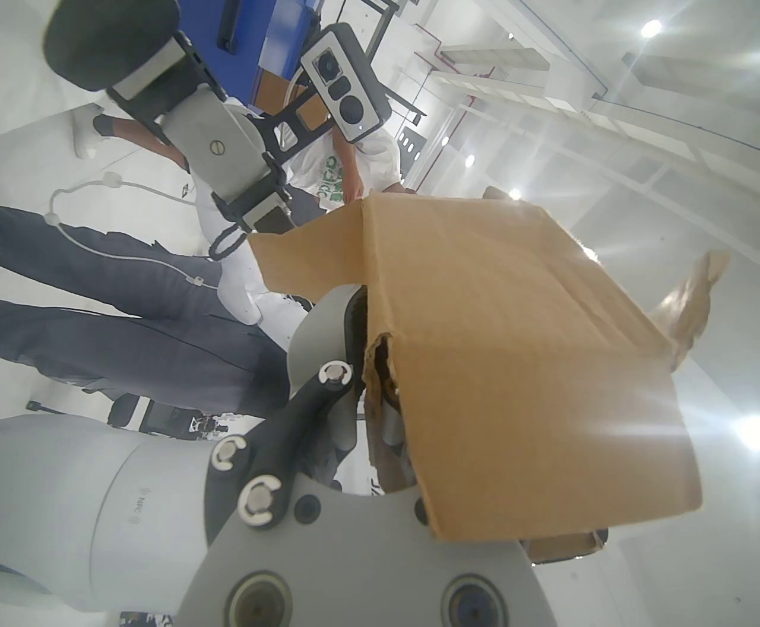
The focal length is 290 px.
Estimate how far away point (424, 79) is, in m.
6.21
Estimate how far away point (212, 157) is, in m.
0.17
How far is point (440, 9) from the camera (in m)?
5.21
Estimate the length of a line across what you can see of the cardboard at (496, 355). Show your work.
Physical size ≈ 12.5 cm
Edge pixels: (387, 193), (611, 526)
Size in pixels = √((611 - 387)² + (526 - 193)²) = 401 px
